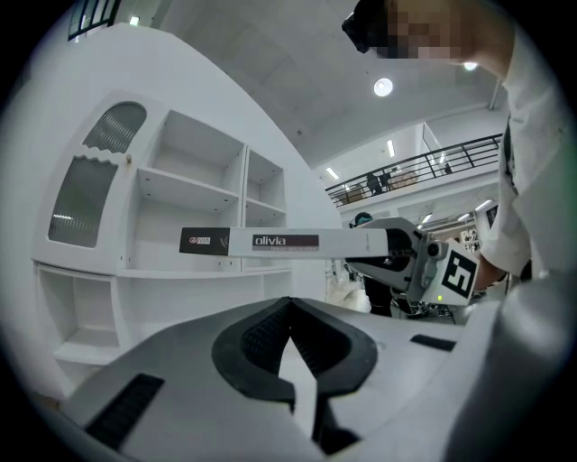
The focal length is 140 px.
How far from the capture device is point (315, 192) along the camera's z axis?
1.77 m

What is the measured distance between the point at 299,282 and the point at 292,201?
2.414 ft

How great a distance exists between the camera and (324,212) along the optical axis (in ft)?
5.95

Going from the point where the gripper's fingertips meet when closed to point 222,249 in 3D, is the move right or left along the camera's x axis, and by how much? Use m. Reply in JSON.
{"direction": "left", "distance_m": 0.080}

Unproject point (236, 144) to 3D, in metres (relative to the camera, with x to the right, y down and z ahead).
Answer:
(-0.276, -0.448, 0.613)

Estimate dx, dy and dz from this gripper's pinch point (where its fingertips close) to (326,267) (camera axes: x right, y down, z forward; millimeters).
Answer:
(424, 376, 1417)

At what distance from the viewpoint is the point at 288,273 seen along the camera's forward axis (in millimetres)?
723

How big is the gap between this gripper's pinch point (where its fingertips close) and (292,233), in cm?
5.8

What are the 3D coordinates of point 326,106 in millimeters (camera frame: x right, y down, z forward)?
(1087, -3639, 3099)

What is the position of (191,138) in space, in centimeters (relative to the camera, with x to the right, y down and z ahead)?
(-48.7, -45.9, 51.2)

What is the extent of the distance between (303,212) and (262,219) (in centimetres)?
63.8

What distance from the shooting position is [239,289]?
0.70 metres

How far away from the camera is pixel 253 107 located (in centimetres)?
115.1

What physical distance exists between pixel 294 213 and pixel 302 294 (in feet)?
2.39

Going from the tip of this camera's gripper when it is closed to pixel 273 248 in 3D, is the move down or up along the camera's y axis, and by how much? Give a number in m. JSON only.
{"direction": "up", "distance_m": 0.035}

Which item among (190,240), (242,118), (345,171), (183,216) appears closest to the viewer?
(190,240)

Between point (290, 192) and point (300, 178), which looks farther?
point (300, 178)

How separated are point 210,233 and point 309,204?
4.817 ft

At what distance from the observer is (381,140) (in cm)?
373.0

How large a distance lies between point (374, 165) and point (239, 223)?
5729 millimetres

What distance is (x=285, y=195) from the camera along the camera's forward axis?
795mm

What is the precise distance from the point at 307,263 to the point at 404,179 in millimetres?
4289

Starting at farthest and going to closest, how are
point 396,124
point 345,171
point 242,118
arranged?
point 345,171 > point 396,124 > point 242,118

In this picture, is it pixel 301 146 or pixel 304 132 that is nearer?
pixel 304 132

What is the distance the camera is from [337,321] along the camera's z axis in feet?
0.22

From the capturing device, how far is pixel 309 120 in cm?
358.5

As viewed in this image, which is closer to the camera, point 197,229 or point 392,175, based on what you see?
point 197,229
